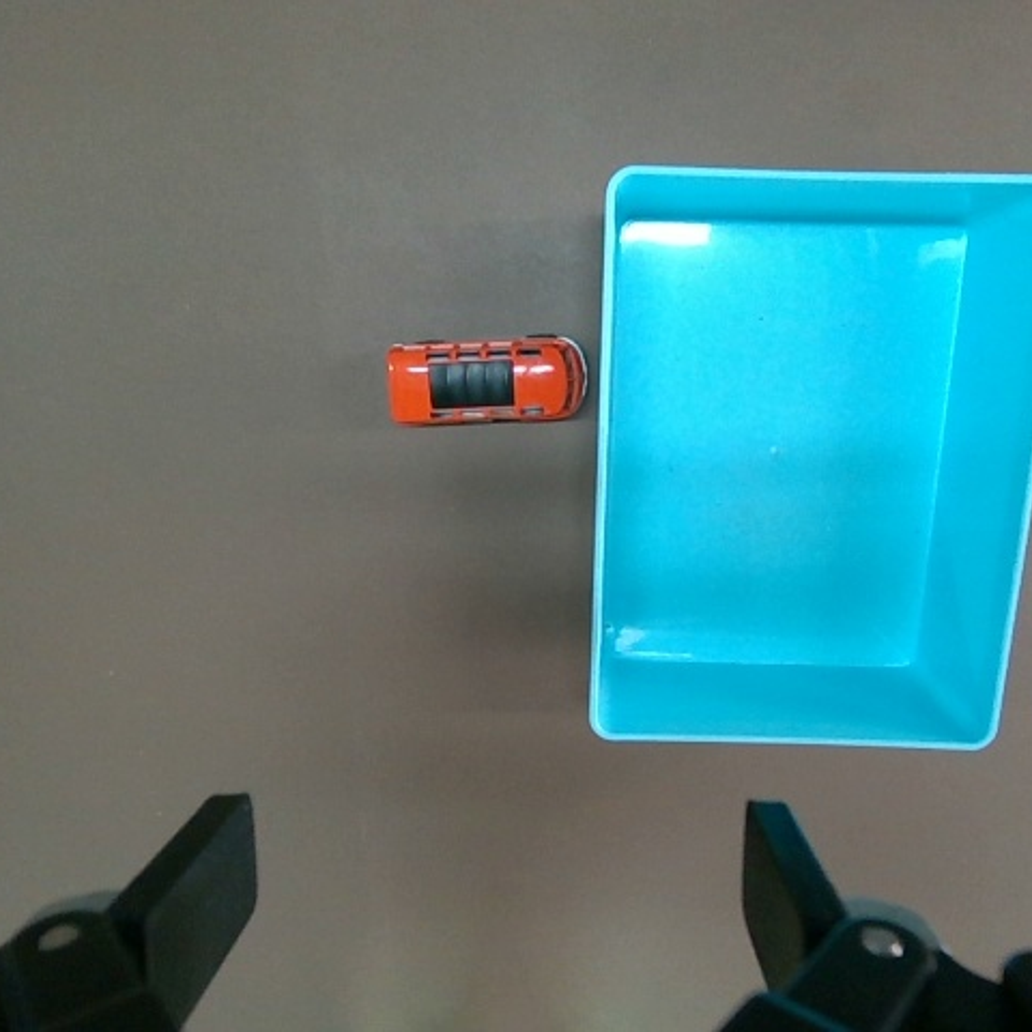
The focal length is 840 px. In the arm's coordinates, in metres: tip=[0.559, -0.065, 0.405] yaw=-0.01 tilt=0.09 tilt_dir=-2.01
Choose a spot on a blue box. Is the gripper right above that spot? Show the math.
Blue box: pixel (826, 370)
Spot straight below the gripper: (561, 492)
Offset right in the picture ≈ 0.173 m
Offset up in the picture ≈ 0.079 m
Picture right, in the arm's axes = (cos(yaw), sin(yaw)) = (cos(-0.01), sin(-0.01)) = (1.000, -0.010)
Picture up, in the arm's axes = (-sin(yaw), cos(yaw)) = (0.010, 1.000)
Move = offset right × picture right + offset up × picture up = 0.173 × (1.000, -0.010) + 0.079 × (0.010, 1.000) = (0.174, 0.077) m
New position = tip + move = (0.559, -0.065) + (0.174, 0.077) = (0.733, 0.012) m
Distance to move = √(0.174² + 0.077²) = 0.190 m
Lined up (within 0.02 m)? 0.190 ≥ 0.02, so no
